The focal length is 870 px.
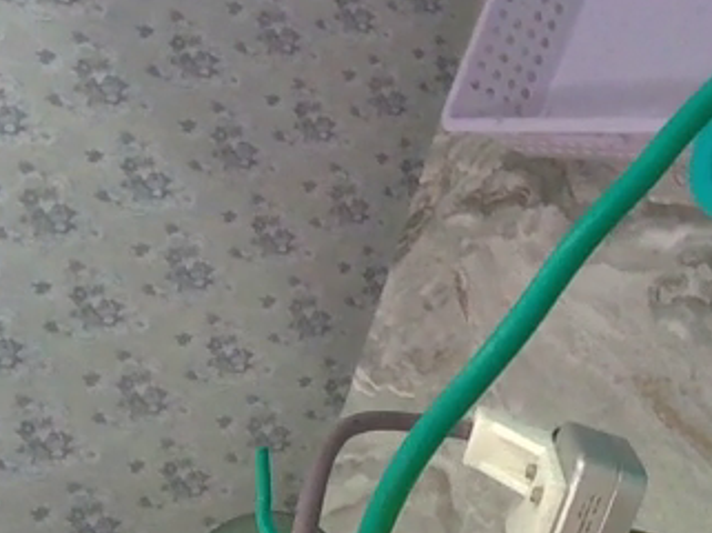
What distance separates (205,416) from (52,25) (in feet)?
1.165

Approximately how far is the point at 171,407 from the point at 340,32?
38.5cm

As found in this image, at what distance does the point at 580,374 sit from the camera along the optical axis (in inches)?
22.23

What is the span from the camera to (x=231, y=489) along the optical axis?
79.0 cm

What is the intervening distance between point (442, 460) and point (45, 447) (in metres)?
0.323

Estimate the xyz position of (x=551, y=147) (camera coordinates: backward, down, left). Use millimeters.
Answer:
(-620, -85, -139)

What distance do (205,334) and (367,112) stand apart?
0.268m

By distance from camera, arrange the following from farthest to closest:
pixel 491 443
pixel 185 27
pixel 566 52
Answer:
pixel 185 27, pixel 566 52, pixel 491 443

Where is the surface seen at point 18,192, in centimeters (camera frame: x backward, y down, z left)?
(-68.6, -5.9, 26.9)

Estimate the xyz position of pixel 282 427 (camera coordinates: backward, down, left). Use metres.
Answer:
(-0.816, 0.152, 0.069)

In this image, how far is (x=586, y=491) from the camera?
0.270 m

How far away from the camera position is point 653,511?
19.08 inches

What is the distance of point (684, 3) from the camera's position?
60.6cm

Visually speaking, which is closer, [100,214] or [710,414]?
[710,414]

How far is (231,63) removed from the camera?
775 millimetres

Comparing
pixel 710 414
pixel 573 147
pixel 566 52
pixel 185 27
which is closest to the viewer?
pixel 710 414

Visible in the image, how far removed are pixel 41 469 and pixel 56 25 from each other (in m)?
0.361

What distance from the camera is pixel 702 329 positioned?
502 millimetres

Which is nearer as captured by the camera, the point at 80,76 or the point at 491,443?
the point at 491,443

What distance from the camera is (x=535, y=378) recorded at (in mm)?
596

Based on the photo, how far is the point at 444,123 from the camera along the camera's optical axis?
2.126 ft

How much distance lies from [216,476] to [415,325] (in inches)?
9.09

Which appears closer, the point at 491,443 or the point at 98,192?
the point at 491,443
